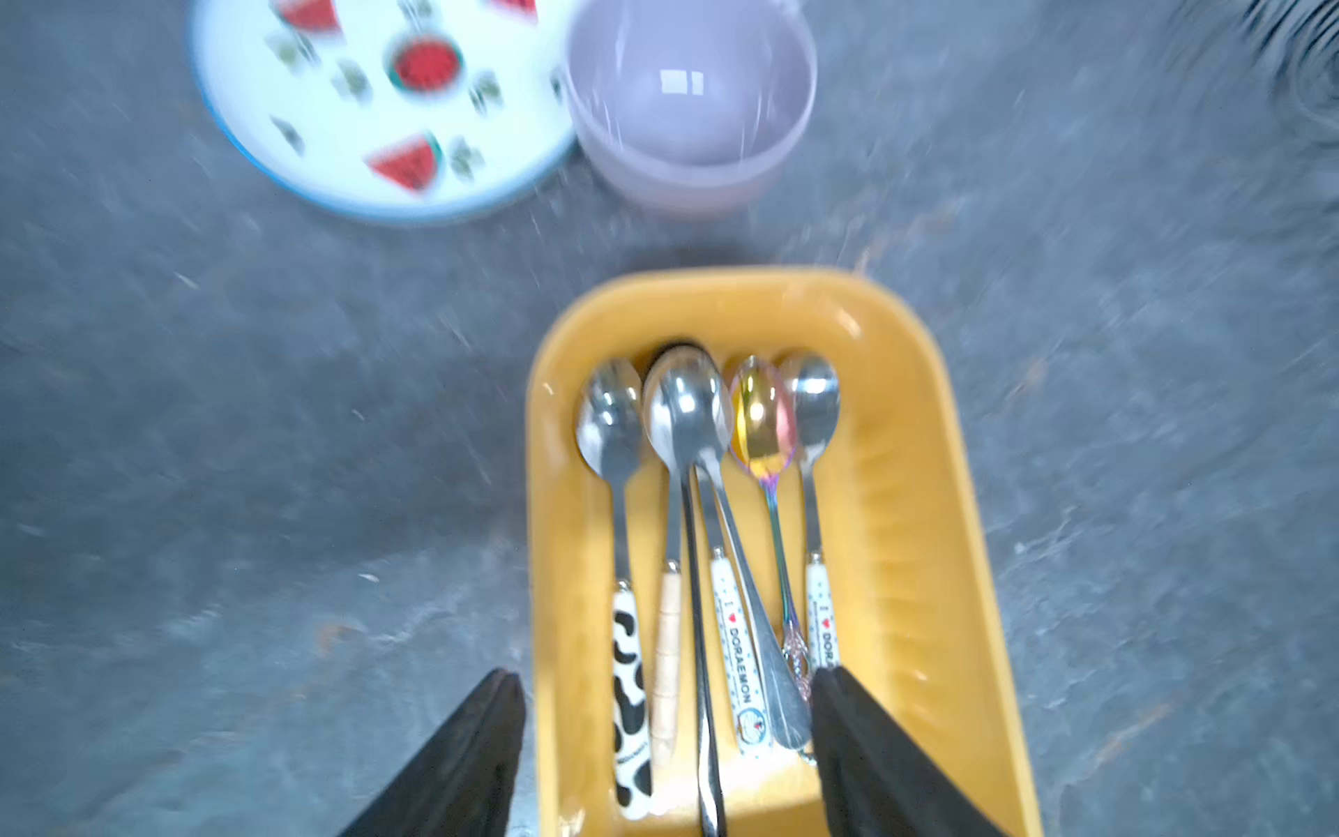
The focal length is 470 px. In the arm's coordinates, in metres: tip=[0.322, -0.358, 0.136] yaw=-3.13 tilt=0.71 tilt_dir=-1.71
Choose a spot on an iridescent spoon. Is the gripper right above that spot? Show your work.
Iridescent spoon: at (760, 399)
Where the gripper would land: (630, 606)
Error right in the image ≈ 0.061 m
Error up in the image ≈ 0.089 m
Image right, in the arm's axes = (cos(yaw), sin(yaw)) = (cos(-3.13), sin(-3.13)) = (-1.000, -0.012)
Image up, in the arm's axes = (-sin(yaw), cos(yaw)) = (0.012, -1.000)
Move = error right × image right + error up × image up = 0.061 × (-1.000, -0.012) + 0.089 × (0.012, -1.000) = (-0.060, -0.090) m
Goal = tip + move = (0.322, -0.358) + (-0.060, -0.090) = (0.262, -0.448) m
Length of the move = √((-0.060)² + (-0.090)²) = 0.108 m
Lined up (within 0.02 m)? 0.108 ≥ 0.02, so no
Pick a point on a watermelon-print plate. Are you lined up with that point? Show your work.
Watermelon-print plate: at (392, 106)
Where the gripper would land: (630, 606)
Error right in the image ≈ -0.132 m
Error up in the image ≈ 0.246 m
Image right, in the arm's axes = (cos(yaw), sin(yaw)) = (cos(-3.13), sin(-3.13)) = (-1.000, -0.012)
Image up, in the arm's axes = (-sin(yaw), cos(yaw)) = (0.012, -1.000)
Move = error right × image right + error up × image up = -0.132 × (-1.000, -0.012) + 0.246 × (0.012, -1.000) = (0.135, -0.244) m
Goal = tip + move = (0.322, -0.358) + (0.135, -0.244) = (0.457, -0.602) m
Length of the move = √(0.135² + (-0.244)²) = 0.279 m
Lined up (within 0.02 m)? 0.279 ≥ 0.02, so no
